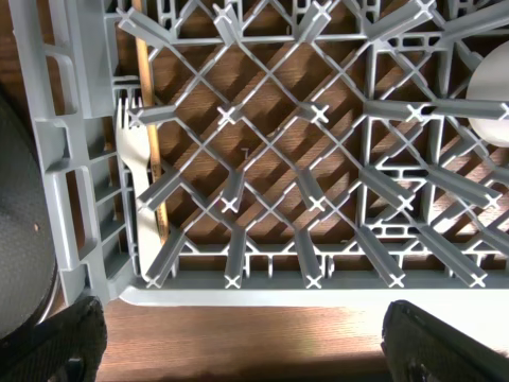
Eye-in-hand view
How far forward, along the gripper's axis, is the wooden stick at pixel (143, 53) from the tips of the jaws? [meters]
Approx. 0.204 meters.
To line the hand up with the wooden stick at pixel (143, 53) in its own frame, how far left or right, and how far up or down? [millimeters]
77 millimeters to the left; 58 millimeters up.
